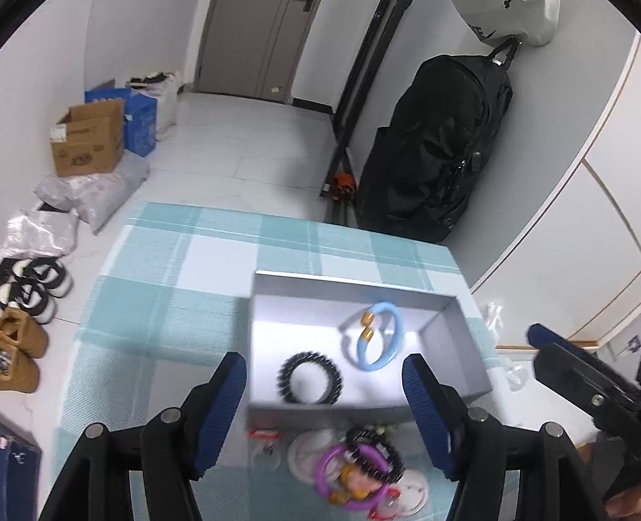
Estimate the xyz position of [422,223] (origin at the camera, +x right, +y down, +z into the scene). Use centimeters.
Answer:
(19.1, -7.2, 51.1)

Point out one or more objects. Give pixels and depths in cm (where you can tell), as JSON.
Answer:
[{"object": "light blue bangle", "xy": [381, 341]}, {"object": "red-topped ring", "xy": [263, 435]}, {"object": "grey open box", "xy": [350, 286], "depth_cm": 21.5}, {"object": "doll", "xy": [351, 474], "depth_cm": 14.8}, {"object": "black bead bracelet", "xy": [376, 449]}, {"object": "black coil hair tie", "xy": [310, 385]}]

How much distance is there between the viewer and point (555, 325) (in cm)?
66.5

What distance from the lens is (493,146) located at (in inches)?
17.87

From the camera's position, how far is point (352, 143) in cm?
138.0

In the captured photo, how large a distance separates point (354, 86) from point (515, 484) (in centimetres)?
222.1

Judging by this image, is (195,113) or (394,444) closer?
(394,444)

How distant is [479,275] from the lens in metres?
0.47

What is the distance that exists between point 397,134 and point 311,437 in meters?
0.55

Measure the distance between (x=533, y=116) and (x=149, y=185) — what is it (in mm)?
1220

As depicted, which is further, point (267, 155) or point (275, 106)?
point (275, 106)

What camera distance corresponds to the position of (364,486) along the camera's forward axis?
0.464 feet

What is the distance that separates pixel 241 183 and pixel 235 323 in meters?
1.01

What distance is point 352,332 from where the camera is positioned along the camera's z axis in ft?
0.82

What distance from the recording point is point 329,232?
353mm

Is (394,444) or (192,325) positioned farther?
(192,325)

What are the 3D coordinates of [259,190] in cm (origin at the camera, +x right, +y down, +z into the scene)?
(-25.1, -29.3, 113.0)

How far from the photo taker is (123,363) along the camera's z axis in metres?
0.17
